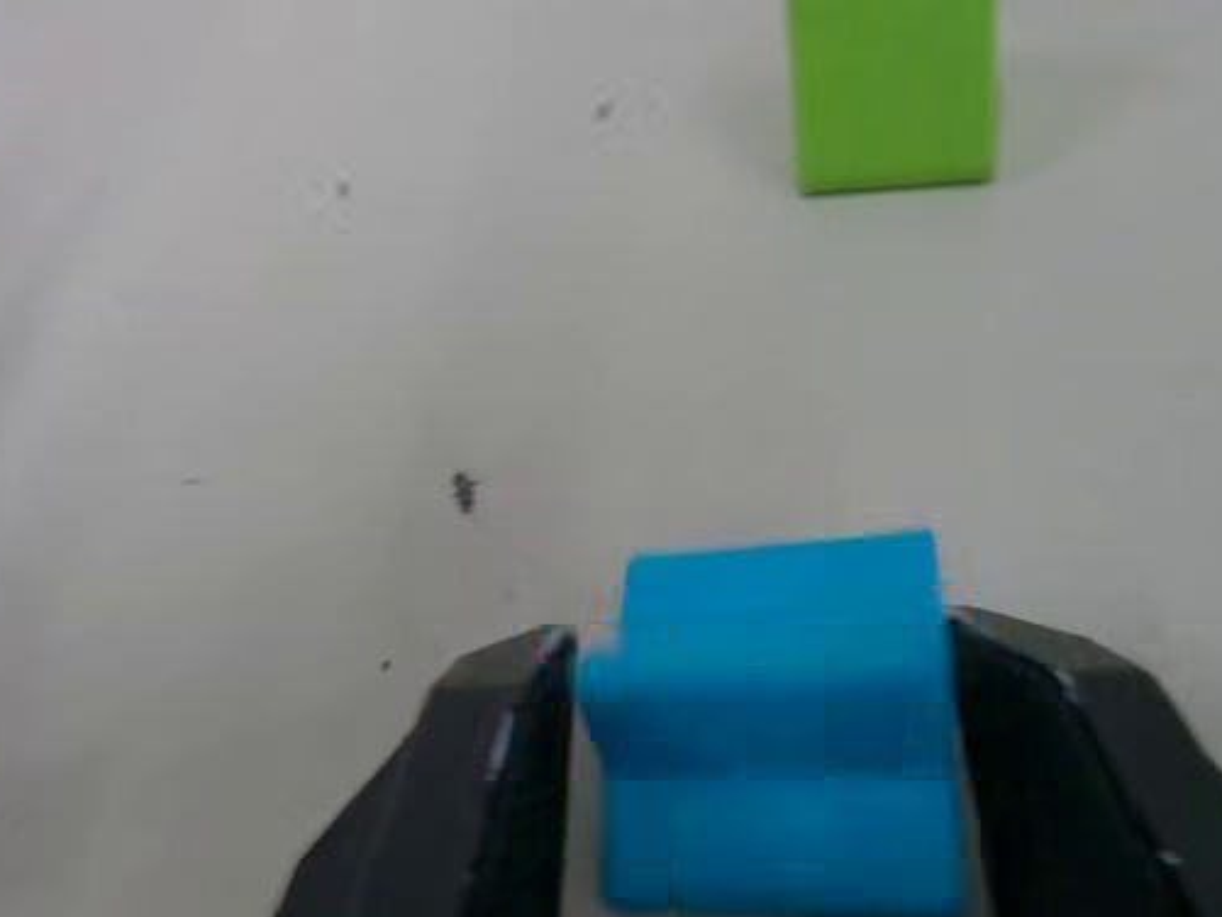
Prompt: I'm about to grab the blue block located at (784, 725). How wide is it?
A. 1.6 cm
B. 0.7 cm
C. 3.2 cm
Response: C

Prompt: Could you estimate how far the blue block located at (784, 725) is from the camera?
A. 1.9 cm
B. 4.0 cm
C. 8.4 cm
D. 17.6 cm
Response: C

